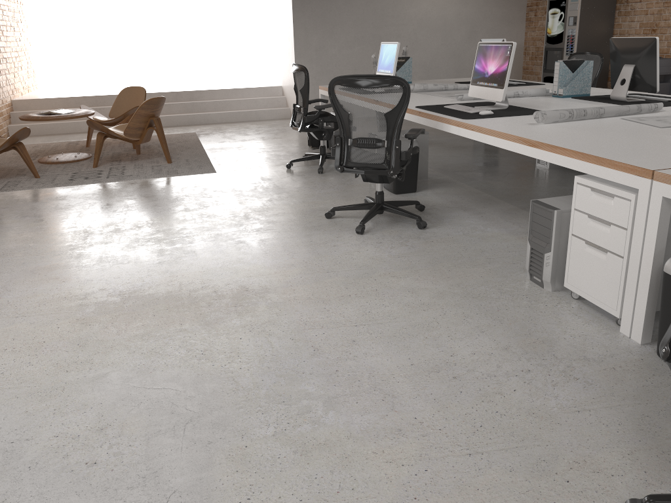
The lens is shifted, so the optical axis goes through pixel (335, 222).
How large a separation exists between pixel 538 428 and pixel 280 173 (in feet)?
14.2

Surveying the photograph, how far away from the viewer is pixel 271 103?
33.7 ft

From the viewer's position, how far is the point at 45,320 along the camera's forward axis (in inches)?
116

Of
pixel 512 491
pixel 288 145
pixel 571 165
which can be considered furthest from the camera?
pixel 288 145

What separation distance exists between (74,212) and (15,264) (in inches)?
46.0

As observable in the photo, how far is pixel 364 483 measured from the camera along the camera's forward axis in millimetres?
1807

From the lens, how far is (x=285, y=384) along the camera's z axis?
2.34 meters

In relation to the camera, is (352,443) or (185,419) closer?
(352,443)

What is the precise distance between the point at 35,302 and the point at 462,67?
8.69 metres

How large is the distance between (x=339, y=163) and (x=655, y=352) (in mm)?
2314

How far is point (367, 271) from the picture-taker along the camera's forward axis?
11.3ft

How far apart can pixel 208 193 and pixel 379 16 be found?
5.62 meters

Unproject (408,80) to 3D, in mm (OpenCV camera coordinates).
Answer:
(874, -1698, 6941)

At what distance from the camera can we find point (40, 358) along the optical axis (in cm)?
258

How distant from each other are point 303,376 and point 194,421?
475 millimetres

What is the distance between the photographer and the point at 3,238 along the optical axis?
166 inches

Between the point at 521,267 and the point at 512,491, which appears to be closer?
the point at 512,491

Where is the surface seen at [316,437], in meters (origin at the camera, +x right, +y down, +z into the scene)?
(-0.07, 0.75, 2.02)

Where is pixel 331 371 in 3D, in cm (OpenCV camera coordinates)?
(-2, 62, 242)

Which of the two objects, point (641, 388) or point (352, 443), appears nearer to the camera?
point (352, 443)

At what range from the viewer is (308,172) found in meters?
6.00

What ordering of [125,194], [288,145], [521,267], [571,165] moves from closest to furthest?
[571,165] → [521,267] → [125,194] → [288,145]

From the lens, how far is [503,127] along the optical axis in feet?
11.7
